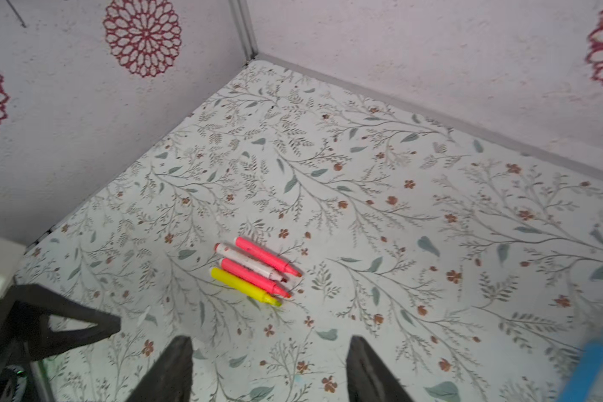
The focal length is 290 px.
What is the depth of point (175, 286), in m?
0.46
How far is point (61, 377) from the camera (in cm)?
41.7
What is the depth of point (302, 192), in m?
0.50
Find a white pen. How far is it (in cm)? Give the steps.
Position in the image: (227, 252)
Opposite edges: (215, 245), (283, 279)
Apparent span = √((283 − 215)² + (279 − 245)²) = 76 px
Real span ≈ 12.0 cm
Depth = focal length × real span / apparent span = 290 × 12.0 / 76 = 45.8 cm
